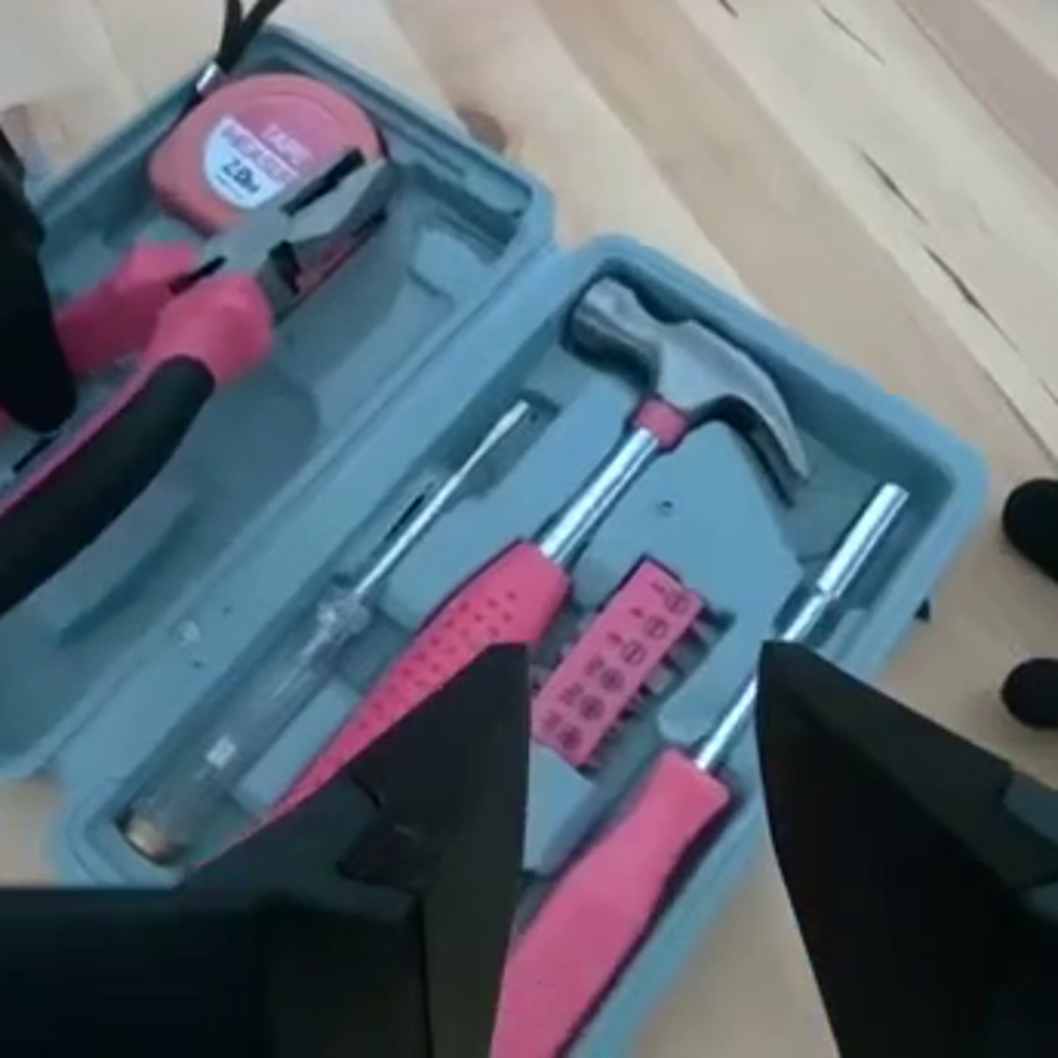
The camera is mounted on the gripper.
The round red tape measure: how long? In cm, please. Answer in a sentence.
It's about 6.0 cm long.

Can you tell me which is farther away, the pink dotted handle @ <502, 607> or the round red tape measure? Answer in a sentence.
The round red tape measure is more distant.

